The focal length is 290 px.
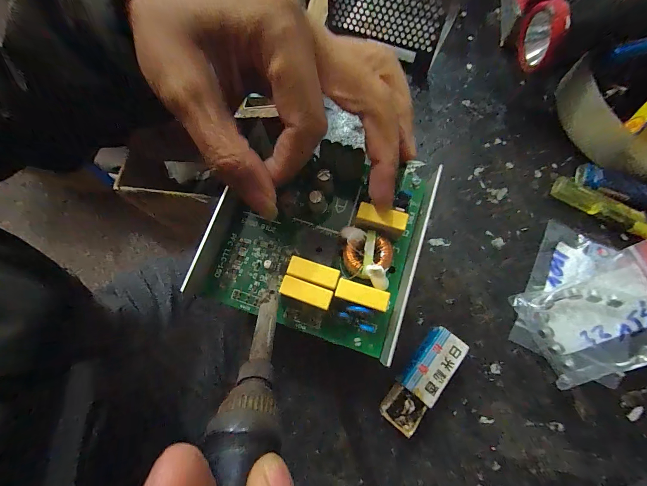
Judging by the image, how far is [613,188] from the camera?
0.772 ft

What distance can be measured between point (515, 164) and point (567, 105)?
0.072 metres

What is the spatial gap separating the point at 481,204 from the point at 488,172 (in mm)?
31

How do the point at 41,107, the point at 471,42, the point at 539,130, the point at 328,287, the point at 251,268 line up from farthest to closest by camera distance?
1. the point at 471,42
2. the point at 539,130
3. the point at 41,107
4. the point at 251,268
5. the point at 328,287

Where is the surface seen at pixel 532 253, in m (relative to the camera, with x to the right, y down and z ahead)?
(0.162, 0.008, 0.226)

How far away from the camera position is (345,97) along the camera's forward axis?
13.0 cm

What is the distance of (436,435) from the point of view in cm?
19.0

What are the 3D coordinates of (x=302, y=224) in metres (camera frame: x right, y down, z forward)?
(-0.013, -0.011, 0.173)

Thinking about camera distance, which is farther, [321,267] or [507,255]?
[507,255]

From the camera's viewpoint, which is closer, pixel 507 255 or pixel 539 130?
pixel 507 255

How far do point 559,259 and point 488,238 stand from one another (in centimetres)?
5.2

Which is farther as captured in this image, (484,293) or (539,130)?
(539,130)

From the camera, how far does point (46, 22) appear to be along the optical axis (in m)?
0.153

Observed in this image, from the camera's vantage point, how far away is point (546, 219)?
9.25 inches

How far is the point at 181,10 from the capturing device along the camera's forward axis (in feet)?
0.374

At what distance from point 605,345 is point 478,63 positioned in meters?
0.267

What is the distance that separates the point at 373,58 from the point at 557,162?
0.706 ft

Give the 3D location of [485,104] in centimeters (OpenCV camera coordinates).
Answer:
(15.2, -13.0, 27.4)

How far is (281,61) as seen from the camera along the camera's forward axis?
0.111 m

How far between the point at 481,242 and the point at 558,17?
172mm

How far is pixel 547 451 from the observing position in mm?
186

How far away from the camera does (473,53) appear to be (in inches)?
11.67

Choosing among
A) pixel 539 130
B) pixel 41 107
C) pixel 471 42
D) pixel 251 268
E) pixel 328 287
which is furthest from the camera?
pixel 471 42
